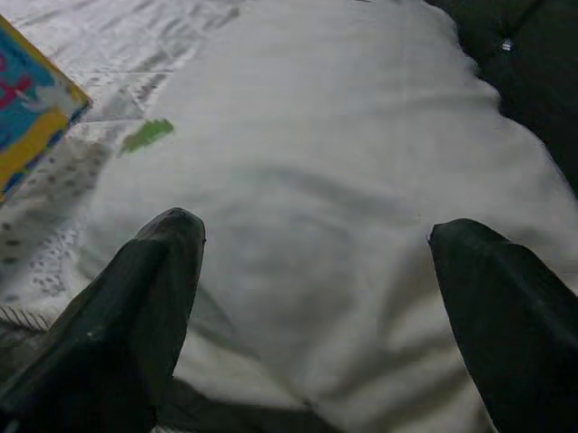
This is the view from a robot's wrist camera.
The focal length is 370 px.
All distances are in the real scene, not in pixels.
| Distance (the spot at pixel column 31, row 218, the spot at pixel column 268, row 258) | 225 mm |
| dist the spot at pixel column 212, row 303 to the spot at pixel column 337, row 54 | 199 mm |
| the spot at pixel column 31, row 218 depth value | 302 mm |
| sensor-to-spot at pixel column 212, row 303 distance | 215 mm |
| estimated 3D distance, the spot at pixel column 292, row 236 to the spot at pixel column 35, row 155 | 254 mm |
